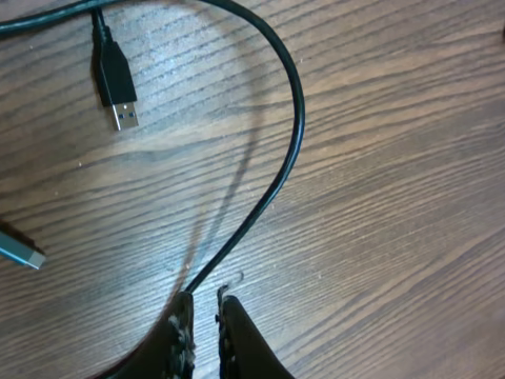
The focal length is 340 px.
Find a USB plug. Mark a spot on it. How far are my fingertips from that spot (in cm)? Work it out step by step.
Where the fingertips would meet: at (208, 311), depth ≈ 9.5 cm
USB plug: at (113, 78), depth ≈ 16.1 cm
Ahead = object depth − fingertip depth = 16.1 − 9.5 = 6.6 cm
Right of the fingertips ≈ -4.6 cm
Down from the fingertips ≈ -8.6 cm
Straight-line distance = √(ahead² + right² + down²) = √(6.6² + (-4.6)² + (-8.6)²) = 11.8 cm
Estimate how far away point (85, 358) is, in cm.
20.9
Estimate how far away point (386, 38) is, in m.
0.207
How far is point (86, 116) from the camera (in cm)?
17.2
